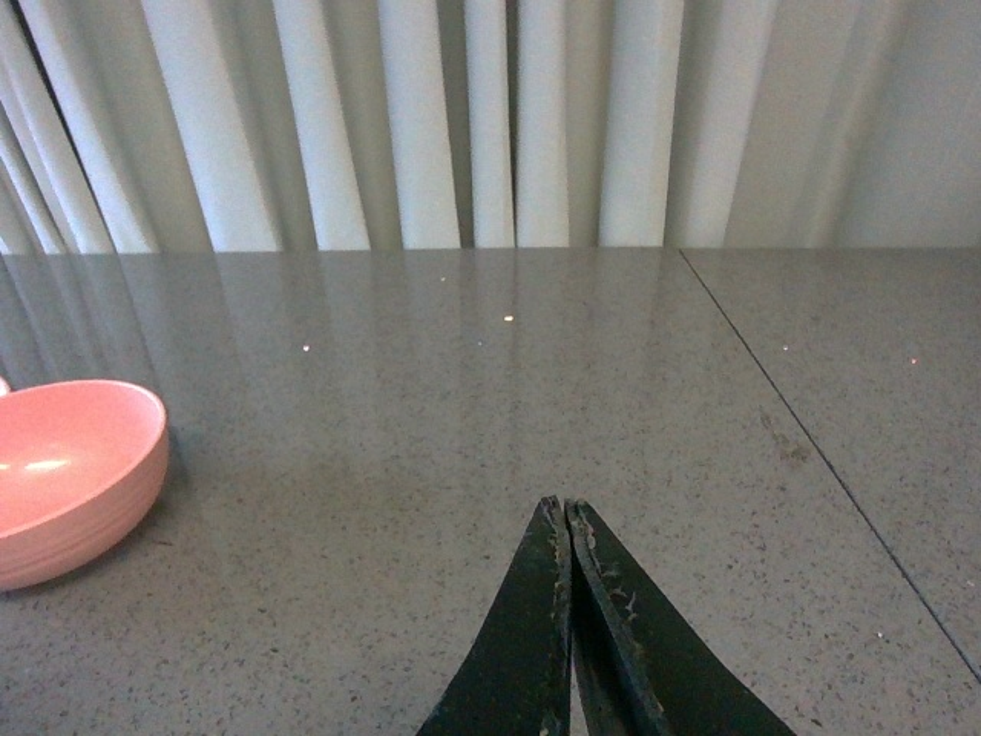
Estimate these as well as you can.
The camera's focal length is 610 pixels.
By how much, and which way, is the bowl at column 83, row 443 off to the side of the gripper, in cm? A rough figure will do.
=> 26cm to the left
Distance from the jaw tips to the bowl at column 83, row 443 along the approach axis, in cm? A rough figure will do.
=> ~22cm
